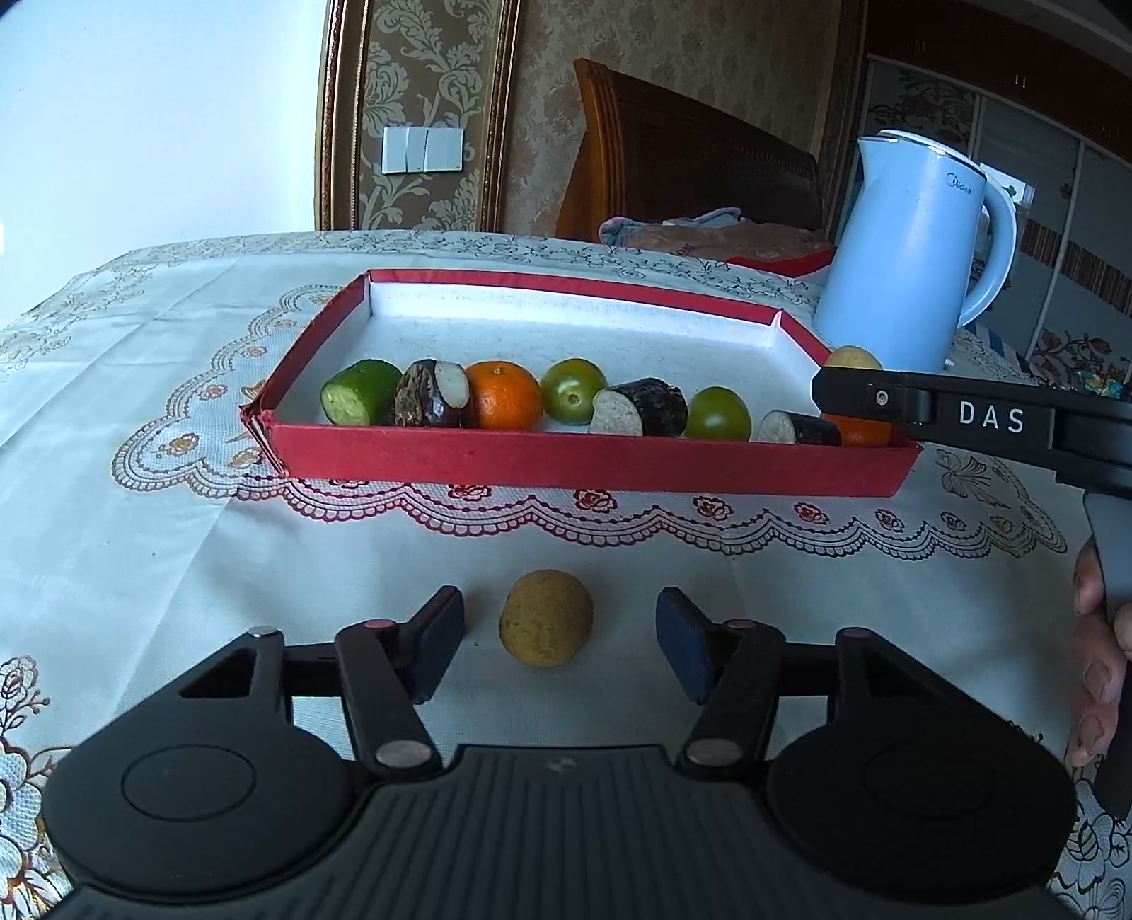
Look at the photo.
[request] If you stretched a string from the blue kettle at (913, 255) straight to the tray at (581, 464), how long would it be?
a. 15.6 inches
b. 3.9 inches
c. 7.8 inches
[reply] a
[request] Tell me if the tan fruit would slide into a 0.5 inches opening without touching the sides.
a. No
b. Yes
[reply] a
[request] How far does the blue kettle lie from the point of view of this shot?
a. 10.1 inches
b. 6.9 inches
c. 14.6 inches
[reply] c
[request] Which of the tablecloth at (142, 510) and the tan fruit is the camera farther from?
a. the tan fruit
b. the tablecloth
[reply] b
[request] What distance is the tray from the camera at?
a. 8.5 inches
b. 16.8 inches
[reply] a
